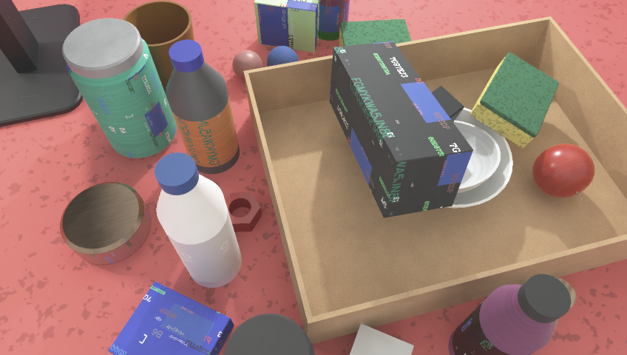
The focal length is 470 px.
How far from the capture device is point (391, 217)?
52.0 centimetres

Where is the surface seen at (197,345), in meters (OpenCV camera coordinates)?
(-0.104, 0.152, 0.420)

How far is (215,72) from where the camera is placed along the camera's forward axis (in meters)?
0.466

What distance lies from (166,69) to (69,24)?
9.67 inches

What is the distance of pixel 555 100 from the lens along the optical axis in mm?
617

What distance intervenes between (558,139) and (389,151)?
0.306 metres

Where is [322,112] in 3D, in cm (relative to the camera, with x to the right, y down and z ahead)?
(1.1, -8.5, 60.3)

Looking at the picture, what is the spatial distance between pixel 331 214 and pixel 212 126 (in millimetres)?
162

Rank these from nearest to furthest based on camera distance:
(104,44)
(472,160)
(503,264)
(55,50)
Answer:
(104,44), (503,264), (472,160), (55,50)

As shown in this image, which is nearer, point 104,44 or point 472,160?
point 104,44

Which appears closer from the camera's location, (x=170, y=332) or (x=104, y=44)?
(x=170, y=332)

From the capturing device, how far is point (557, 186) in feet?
1.644

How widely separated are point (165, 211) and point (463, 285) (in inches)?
10.35

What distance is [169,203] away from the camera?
0.359m

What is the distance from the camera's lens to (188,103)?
454mm

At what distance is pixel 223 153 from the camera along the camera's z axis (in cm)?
52.8

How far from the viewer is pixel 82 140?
22.73 inches
